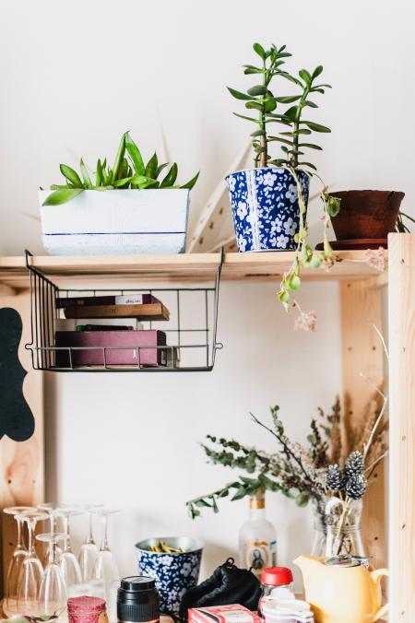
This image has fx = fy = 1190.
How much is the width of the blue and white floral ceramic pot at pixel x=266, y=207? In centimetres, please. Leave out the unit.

13.3

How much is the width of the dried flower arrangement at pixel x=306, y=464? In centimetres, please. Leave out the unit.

36.4

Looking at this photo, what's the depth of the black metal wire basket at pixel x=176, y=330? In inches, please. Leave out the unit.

85.0

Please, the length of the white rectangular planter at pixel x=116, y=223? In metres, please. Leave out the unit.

0.230

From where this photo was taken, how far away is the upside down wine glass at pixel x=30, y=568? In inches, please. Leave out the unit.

78.9

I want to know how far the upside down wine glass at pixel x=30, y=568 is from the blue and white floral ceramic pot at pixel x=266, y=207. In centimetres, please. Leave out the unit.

72.6

